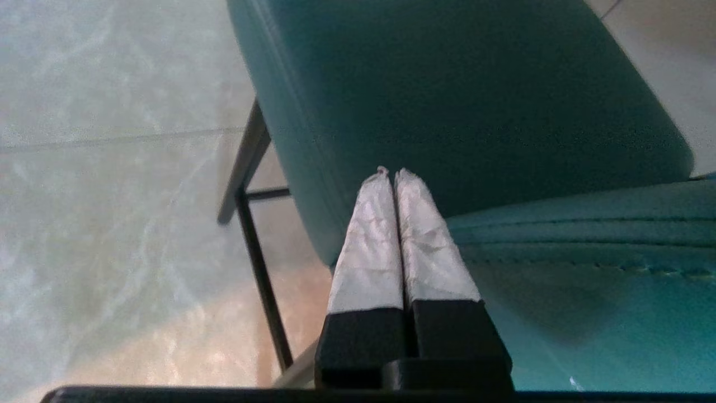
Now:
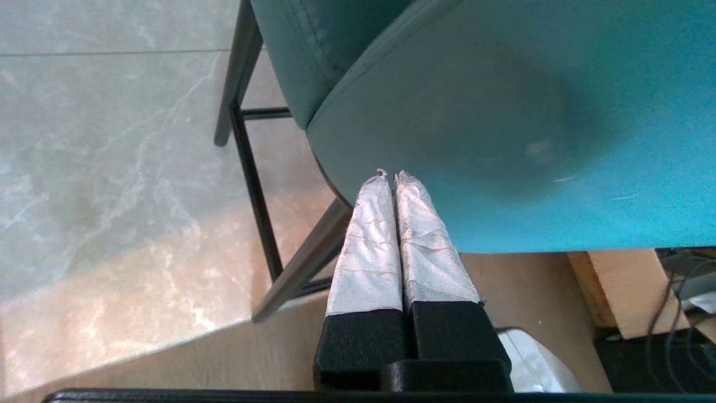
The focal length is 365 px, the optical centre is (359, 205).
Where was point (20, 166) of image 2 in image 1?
[24, 258]
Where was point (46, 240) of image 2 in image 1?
[46, 334]
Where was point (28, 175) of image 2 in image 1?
[31, 266]
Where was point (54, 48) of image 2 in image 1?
[64, 139]
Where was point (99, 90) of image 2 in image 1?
[105, 177]
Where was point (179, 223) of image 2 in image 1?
[183, 306]
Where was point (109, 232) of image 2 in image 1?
[112, 320]
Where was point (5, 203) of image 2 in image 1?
[6, 298]
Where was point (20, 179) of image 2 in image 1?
[23, 271]
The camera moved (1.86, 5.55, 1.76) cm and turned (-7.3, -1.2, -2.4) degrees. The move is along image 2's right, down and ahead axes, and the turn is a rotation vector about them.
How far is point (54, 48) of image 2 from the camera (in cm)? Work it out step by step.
Same point in image 1: (64, 139)
Lens distortion: small
With the camera's turn undone = (64, 139) rotated by (7.3, 1.2, 2.4) degrees = (71, 79)
Shift in y = 79 - 48 = 31 px
Pixels from centre = 79 - 205 = -126 px
Depth = (focal length × move down - pixels from centre × move ahead) / shift = (365 × 5.55 - (-126) × 1.76) / 31 = (2025.75 - (-221.76)) / 31 = 2247.51 / 31 = 72.5 cm
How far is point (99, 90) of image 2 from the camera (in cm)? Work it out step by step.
Same point in image 1: (105, 177)
Lens distortion: small
With the camera's turn undone = (105, 177) rotated by (7.3, 1.2, 2.4) degrees = (114, 120)
Shift in y = 120 - 90 = 30 px
Pixels from centre = 120 - 205 = -85 px
Depth = (focal length × move down - pixels from centre × move ahead) / shift = (365 × 5.55 - (-85) × 1.76) / 30 = (2025.75 - (-149.6)) / 30 = 2175.35 / 30 = 72.5 cm
